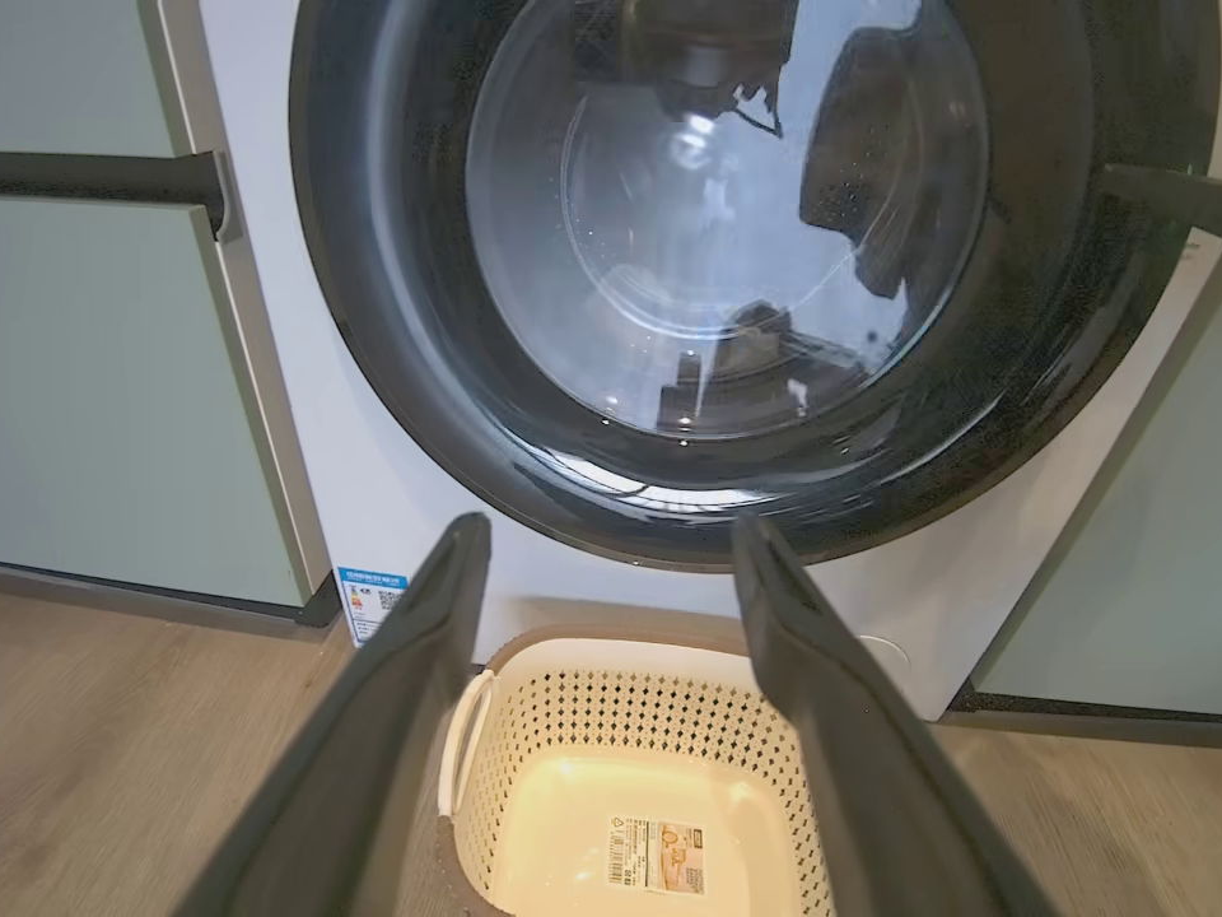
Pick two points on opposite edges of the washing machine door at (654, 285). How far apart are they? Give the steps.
Real size ≈ 48.0 cm
Endpoints: (321, 285), (1162, 285)
Size in the image = 1162 - 321 = 841 px
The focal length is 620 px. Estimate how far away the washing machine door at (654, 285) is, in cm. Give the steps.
Distance from the camera = focal length · real size / size in the image = 620 · 48.0 / 841 = 35.4 cm
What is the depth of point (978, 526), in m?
0.473
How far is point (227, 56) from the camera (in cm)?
34.9
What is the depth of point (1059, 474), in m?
0.440
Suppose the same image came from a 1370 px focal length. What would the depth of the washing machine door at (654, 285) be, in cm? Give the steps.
Distance from the camera = focal length · real size / size in the image = 1370 · 48.0 / 841 = 78.2 cm
